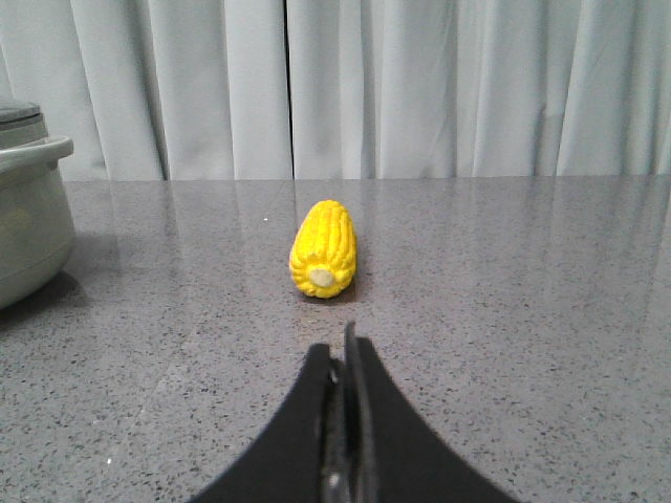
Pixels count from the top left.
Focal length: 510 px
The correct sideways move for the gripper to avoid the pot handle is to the right.
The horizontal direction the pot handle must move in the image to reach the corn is right.
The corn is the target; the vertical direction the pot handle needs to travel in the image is down.
